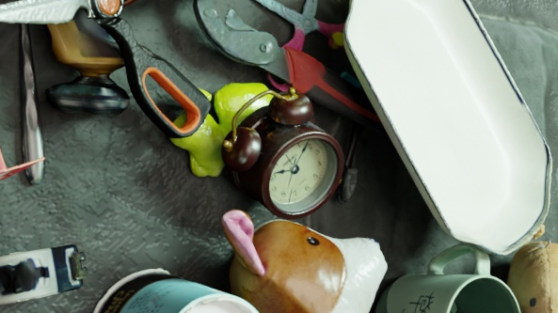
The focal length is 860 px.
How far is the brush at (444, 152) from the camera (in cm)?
79.2
